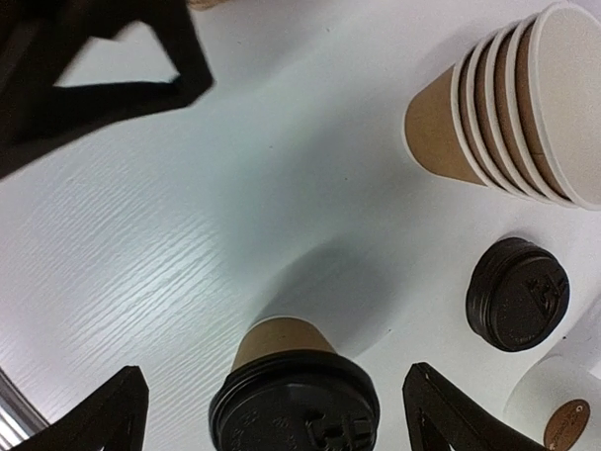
Moving straight along its axis, the tool tip reaches the level of the takeout coffee after 0.8 inches.
Lining my fingers up with the takeout coffee takes a sideways move of 0.3 inches to the right.
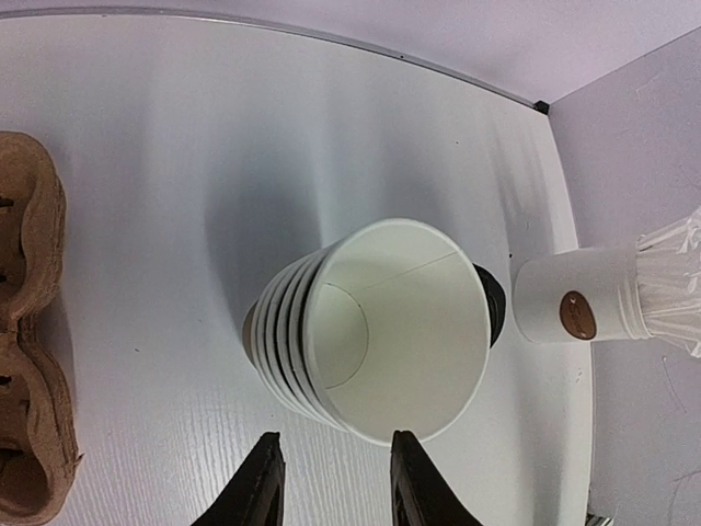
Moving straight along its axis, the tool tip reaches the level of the taller white cup @ <542, 312> after 9.3 inches.
Lining my fingers up with the moulded brown pulp cup carrier @ <26, 339> takes a sideways move of 6.6 inches to the left.
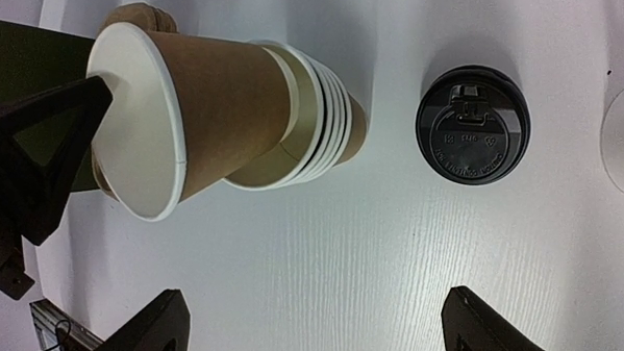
Moving straight along its axis, the tool tip reaches the level of the lid @ <472, 126> after 6.2 inches.
Lining my fingers up with the lid @ <472, 126> takes a sideways move of 4.5 inches to the right.
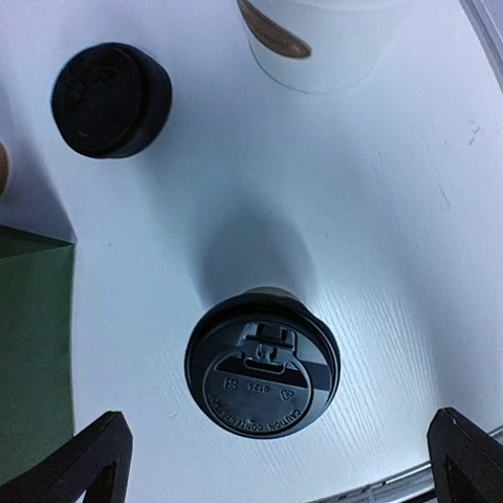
Moving straight along its axis, the tool tip reaches the level of the takeout coffee @ <261, 365> after 3.1 inches.
Lining my fingers up with the takeout coffee @ <261, 365> takes a sideways move of 0.4 inches to the left.
